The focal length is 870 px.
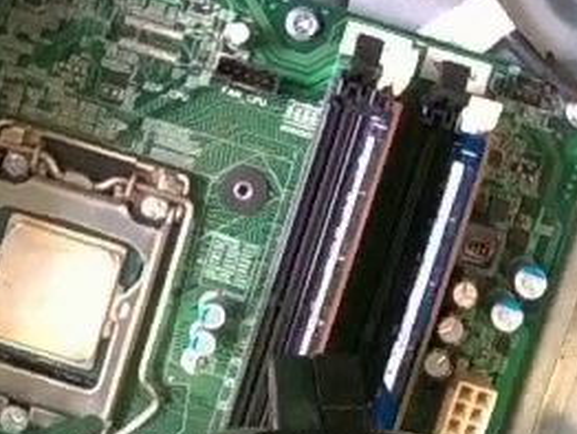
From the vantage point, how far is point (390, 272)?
0.201 meters

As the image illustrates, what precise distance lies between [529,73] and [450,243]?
0.051 metres

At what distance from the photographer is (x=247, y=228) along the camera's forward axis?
0.718 ft

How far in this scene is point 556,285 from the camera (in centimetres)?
23.4

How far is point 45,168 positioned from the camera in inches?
8.35

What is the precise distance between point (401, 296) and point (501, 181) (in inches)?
1.69

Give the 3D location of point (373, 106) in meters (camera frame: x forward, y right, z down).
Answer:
(0.204, 0.020, -0.026)

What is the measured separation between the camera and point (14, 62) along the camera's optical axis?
0.210m

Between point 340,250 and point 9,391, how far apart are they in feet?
0.300

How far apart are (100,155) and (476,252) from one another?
9.5 centimetres

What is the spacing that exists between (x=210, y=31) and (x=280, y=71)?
0.065 feet

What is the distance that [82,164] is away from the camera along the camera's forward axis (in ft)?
0.698

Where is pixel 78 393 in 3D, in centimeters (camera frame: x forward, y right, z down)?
(21.9, -5.2, 4.3)

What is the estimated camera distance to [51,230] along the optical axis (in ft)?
0.698

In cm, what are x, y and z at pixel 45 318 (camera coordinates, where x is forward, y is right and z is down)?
(21.5, -6.0, 2.5)

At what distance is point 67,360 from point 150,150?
56mm

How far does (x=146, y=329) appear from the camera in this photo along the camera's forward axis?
21.8cm

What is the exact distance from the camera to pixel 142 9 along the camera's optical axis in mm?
209
